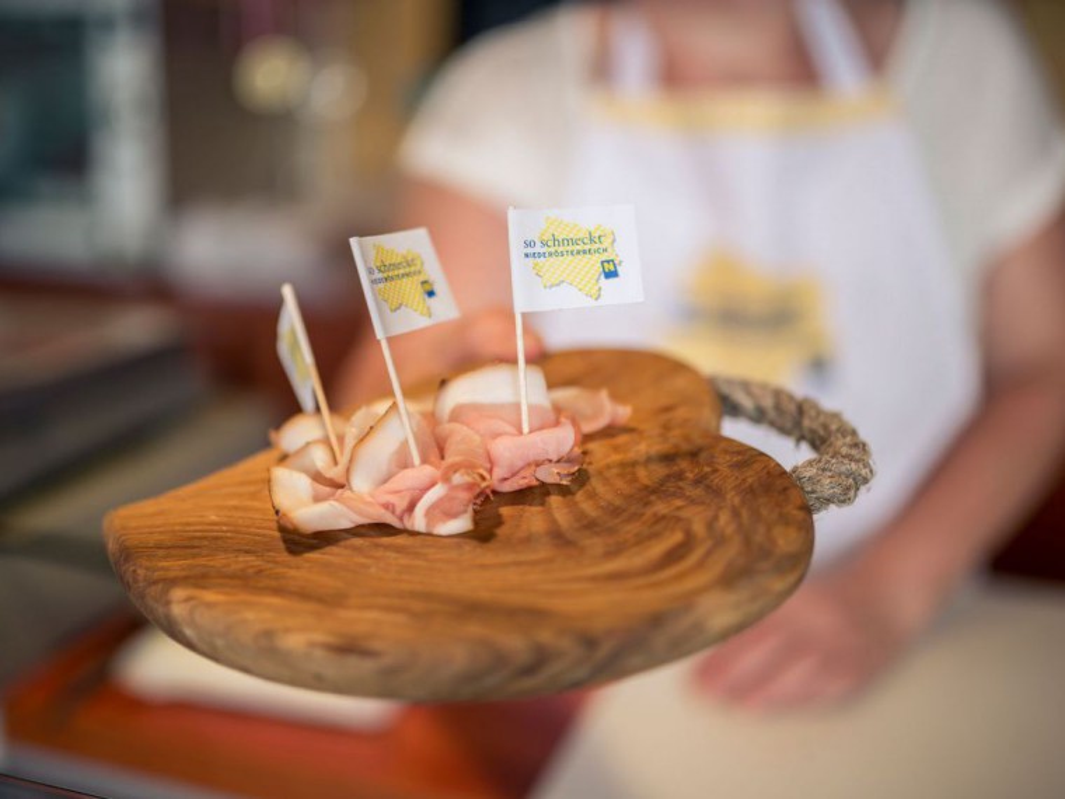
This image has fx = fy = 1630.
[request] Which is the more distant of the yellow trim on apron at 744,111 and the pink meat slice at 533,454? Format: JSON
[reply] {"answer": "yellow trim on apron"}
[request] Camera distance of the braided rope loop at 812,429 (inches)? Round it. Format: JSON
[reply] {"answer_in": 24}
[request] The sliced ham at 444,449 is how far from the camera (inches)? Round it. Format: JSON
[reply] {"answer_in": 24}
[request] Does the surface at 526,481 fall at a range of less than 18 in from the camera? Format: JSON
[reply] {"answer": false}
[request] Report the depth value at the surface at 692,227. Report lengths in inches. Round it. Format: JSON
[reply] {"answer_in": 53}
